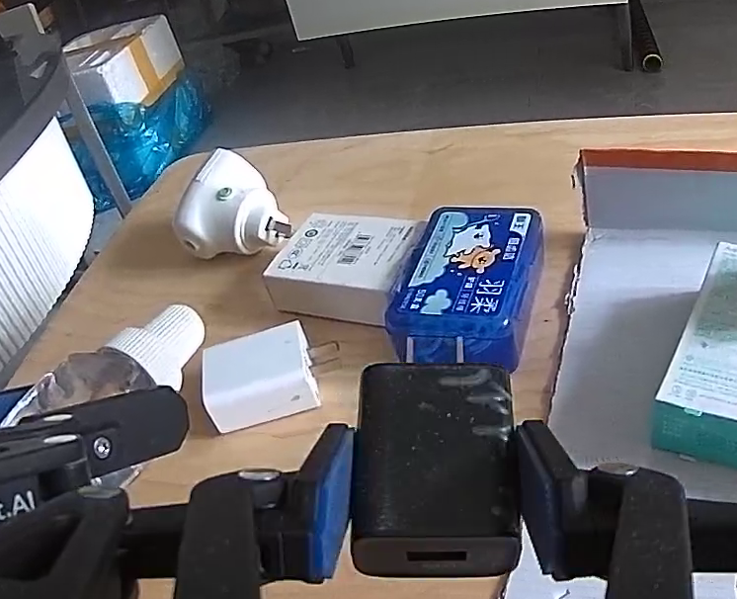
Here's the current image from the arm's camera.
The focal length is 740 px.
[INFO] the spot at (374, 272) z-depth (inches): 14.4
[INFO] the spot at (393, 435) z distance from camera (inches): 5.1
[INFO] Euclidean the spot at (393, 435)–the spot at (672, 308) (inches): 9.5
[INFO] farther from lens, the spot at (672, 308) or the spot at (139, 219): spot at (139, 219)
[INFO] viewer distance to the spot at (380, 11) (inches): 48.3
